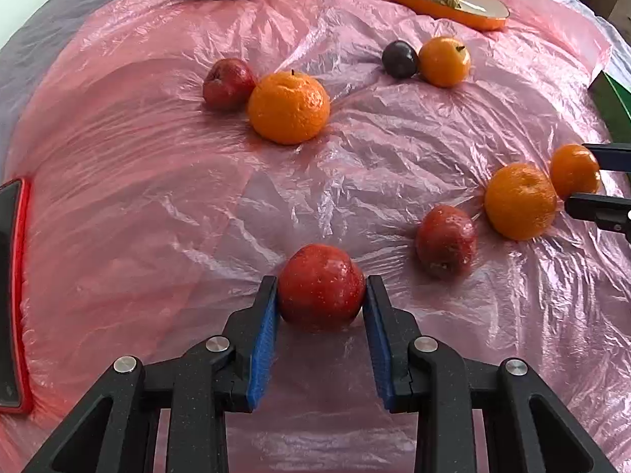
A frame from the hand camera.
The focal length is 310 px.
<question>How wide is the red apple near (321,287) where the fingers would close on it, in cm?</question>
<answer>3.1</answer>
